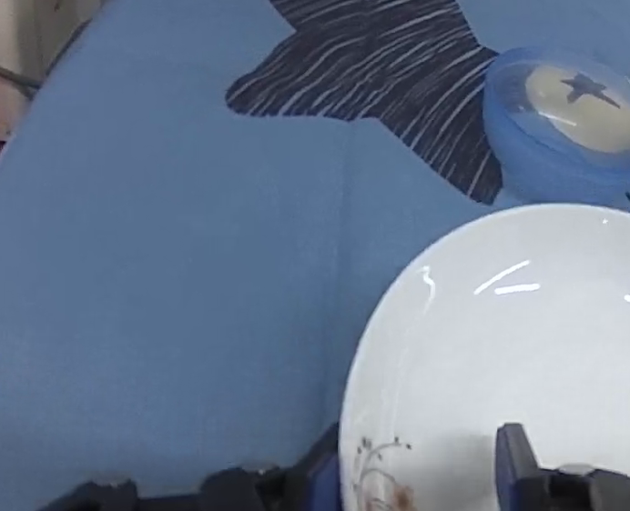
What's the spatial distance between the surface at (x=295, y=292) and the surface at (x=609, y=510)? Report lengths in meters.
0.201 meters.
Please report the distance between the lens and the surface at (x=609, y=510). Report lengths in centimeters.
8.3 centimeters.
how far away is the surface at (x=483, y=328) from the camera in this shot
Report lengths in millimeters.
179 millimeters.
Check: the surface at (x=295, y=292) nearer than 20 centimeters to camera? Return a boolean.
False
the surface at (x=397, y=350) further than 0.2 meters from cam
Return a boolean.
False
